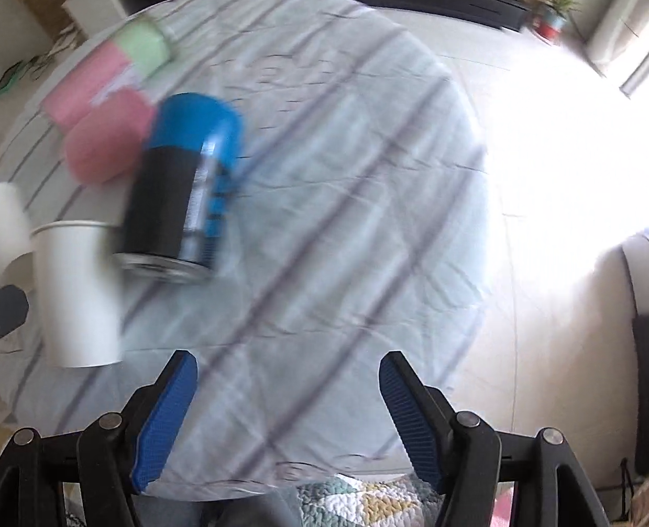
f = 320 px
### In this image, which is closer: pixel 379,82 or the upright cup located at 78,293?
The upright cup located at 78,293.

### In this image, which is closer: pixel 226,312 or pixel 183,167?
Pixel 183,167.

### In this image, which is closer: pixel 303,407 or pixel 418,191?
Pixel 303,407.

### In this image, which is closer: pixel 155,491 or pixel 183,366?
Pixel 183,366.

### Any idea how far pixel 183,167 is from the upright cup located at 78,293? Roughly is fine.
Approximately 98 millimetres.

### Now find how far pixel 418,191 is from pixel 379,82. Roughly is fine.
Approximately 106 millimetres.

